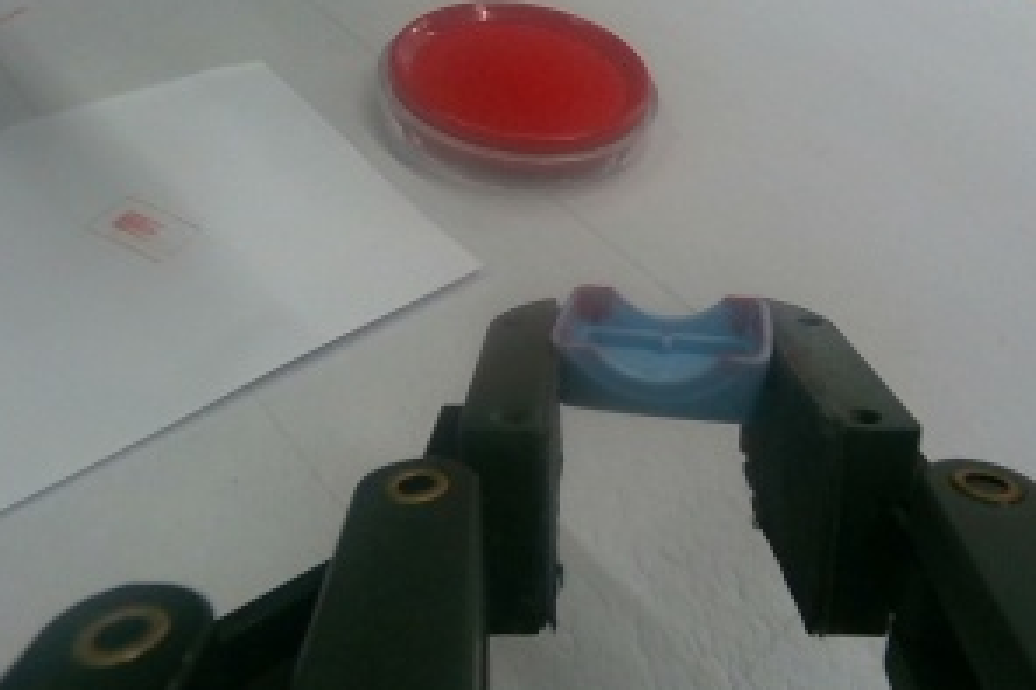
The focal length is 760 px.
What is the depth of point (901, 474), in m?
0.070
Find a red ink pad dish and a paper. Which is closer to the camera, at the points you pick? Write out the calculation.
Red ink pad dish: at (519, 89), depth ≈ 21.1 cm
Paper: at (110, 260), depth ≈ 16.3 cm
Depths: 16.3 < 21.1
Closer: paper
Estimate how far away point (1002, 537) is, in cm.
6.0
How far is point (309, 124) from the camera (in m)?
0.206
